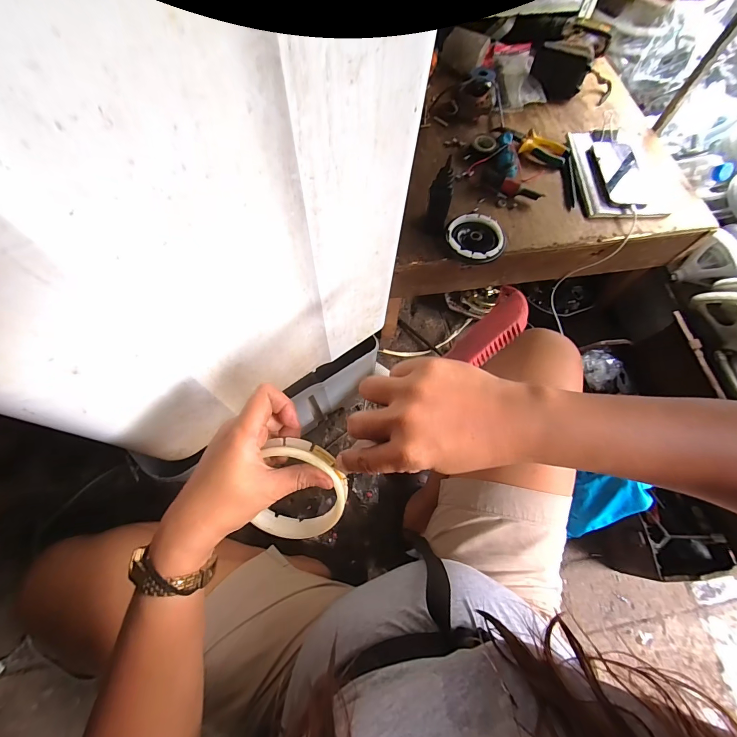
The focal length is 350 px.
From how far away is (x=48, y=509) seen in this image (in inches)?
29.57

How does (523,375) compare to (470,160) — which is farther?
(470,160)

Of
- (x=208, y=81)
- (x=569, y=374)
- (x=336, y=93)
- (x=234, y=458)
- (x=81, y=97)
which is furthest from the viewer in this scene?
(x=569, y=374)

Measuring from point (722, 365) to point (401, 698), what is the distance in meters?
0.801

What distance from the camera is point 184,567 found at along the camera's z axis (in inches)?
9.68

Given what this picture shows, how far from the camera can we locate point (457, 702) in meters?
0.210

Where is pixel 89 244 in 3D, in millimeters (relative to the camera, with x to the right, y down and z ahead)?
(-159, -70, 197)

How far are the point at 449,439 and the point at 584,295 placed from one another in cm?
84.1

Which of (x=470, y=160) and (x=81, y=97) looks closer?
(x=81, y=97)

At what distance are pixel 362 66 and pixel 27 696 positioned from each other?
1.066m

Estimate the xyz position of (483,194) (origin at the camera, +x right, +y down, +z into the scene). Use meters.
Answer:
(0.221, -0.334, 0.667)

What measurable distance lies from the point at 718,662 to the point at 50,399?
1.146m

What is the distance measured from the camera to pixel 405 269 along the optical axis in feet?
2.017

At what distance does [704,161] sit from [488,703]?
983mm

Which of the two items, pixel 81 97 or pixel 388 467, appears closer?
pixel 81 97

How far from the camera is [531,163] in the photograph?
0.703 metres

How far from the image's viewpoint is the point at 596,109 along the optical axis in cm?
75.8

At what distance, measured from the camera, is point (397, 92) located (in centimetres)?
24.1

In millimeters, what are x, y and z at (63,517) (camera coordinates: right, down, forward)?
(-662, 322, 753)

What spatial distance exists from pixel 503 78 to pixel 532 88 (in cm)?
6.7

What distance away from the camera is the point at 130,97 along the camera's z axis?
161mm

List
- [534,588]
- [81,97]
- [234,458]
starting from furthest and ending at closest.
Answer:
[534,588] → [234,458] → [81,97]

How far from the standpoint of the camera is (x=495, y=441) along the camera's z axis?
230mm
